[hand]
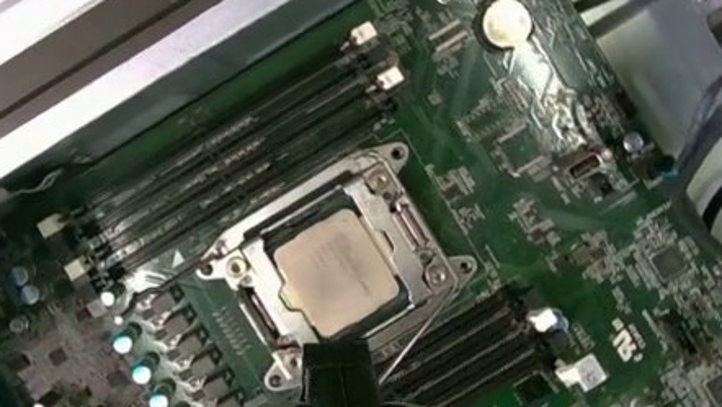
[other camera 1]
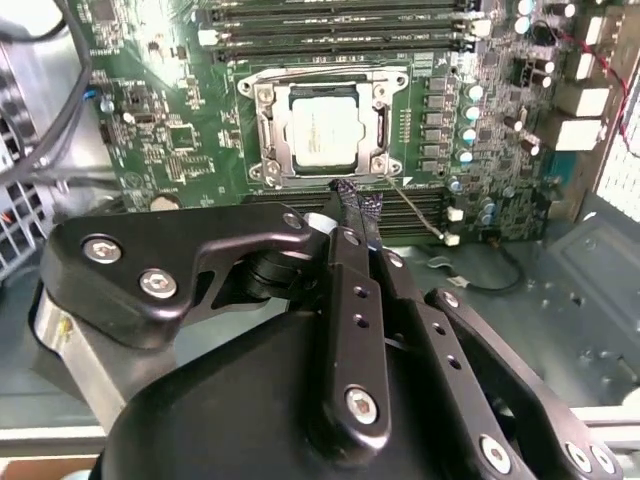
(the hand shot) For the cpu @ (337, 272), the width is four centimetres.
